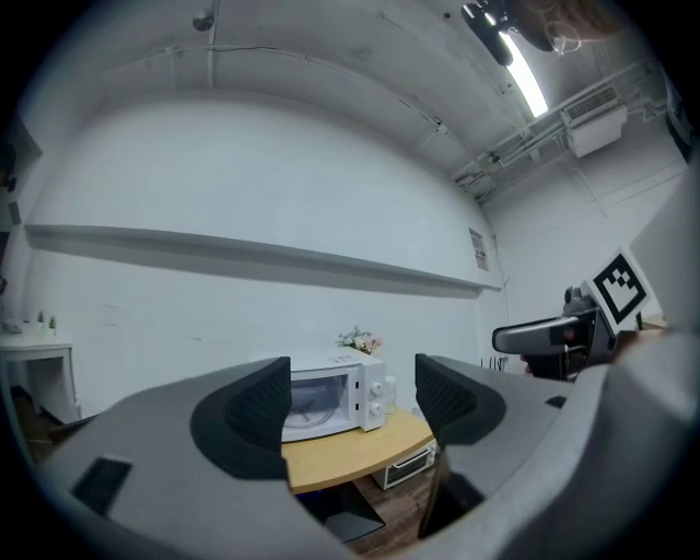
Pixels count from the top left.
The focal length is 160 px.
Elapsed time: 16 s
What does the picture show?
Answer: A fisheye view past two gripper jaws shows a white microwave on a wooden table in a white-walled room, with flowers behind it and another device bearing a black-and-white marker on the right.
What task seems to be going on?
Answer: The gripper seems to be approaching a white microwave, perhaps to use it.
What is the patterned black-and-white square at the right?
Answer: It is a fiducial marker tag.
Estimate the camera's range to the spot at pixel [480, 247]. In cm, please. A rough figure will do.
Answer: 194 centimeters
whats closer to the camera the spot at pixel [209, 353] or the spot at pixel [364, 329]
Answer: the spot at pixel [209, 353]
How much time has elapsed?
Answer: 16 seconds have elapsed.
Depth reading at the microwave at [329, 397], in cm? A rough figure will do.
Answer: 60 centimeters
